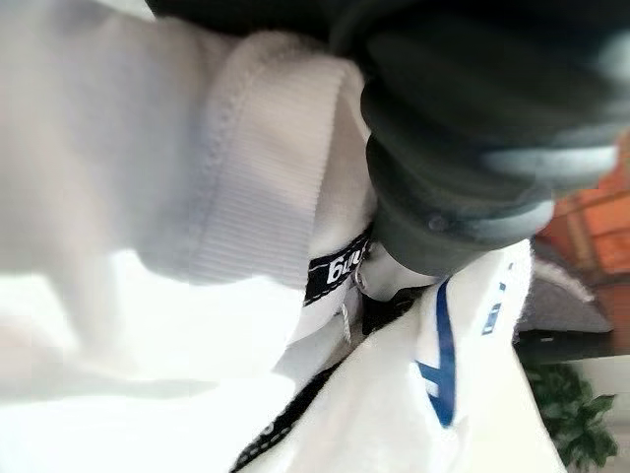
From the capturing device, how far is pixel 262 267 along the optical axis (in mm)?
71

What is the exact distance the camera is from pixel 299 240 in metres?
0.07

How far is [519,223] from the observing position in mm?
71

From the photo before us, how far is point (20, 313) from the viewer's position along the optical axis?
61 millimetres

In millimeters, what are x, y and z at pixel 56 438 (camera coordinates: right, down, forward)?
(-65, 42, 74)

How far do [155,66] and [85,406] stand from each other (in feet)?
0.26

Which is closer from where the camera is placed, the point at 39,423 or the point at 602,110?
the point at 602,110

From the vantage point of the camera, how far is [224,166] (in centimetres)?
6.7

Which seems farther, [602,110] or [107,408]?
[107,408]

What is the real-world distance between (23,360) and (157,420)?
35mm

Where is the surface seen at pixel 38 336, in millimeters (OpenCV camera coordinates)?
(-59, 15, 64)

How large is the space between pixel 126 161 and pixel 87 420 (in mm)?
64

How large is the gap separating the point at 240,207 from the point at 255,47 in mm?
32

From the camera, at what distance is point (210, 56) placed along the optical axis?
0.06 m

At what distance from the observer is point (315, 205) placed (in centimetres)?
7.1

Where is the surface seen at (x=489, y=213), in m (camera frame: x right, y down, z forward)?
(0.036, -0.010, 0.069)

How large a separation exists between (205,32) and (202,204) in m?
0.04

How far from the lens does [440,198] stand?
0.223 ft

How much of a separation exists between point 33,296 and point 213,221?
37 millimetres

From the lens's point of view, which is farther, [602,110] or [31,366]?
[31,366]

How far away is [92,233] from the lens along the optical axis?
0.203 ft
